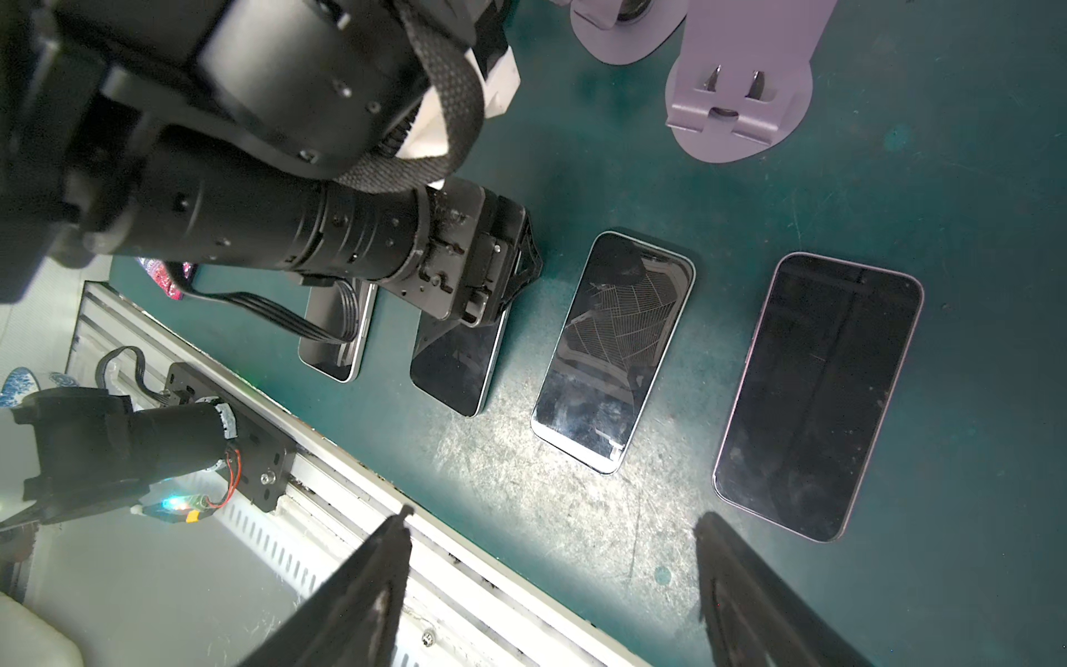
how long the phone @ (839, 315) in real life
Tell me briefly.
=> It's 147 mm long.
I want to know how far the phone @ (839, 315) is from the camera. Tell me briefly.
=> 212 mm from the camera.
